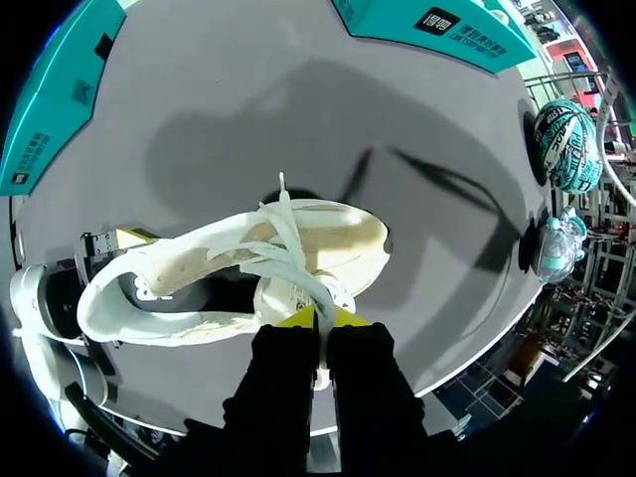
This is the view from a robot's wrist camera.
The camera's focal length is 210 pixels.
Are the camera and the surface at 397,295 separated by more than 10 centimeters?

yes

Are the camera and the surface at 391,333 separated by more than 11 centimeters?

yes

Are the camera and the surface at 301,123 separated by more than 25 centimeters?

no

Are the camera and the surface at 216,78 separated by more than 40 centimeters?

no

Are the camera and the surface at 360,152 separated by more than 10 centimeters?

yes

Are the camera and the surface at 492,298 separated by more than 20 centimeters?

yes

